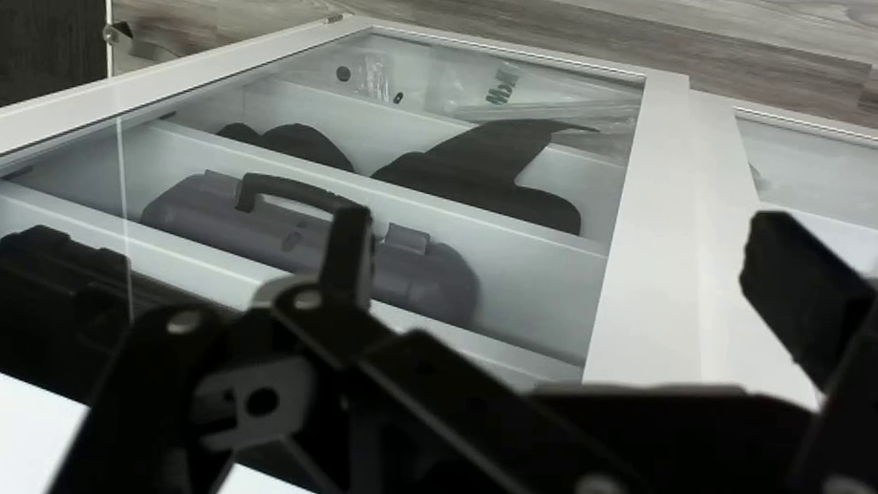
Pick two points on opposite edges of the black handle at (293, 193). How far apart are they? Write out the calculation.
Real size ≈ 10.0 cm
Endpoints: (239, 192), (336, 194)
Apparent size = √((336 - 239)² + (194 - 192)²) = 97 px
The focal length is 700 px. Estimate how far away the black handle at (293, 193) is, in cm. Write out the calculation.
Depth = focal length × real size / apparent size = 700 × 10.0 / 97 = 72.2 cm
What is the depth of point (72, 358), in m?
0.53
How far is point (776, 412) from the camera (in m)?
0.09
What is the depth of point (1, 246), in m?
0.54
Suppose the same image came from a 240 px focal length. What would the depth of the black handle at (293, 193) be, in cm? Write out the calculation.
Depth = focal length × real size / apparent size = 240 × 10.0 / 97 = 24.7 cm
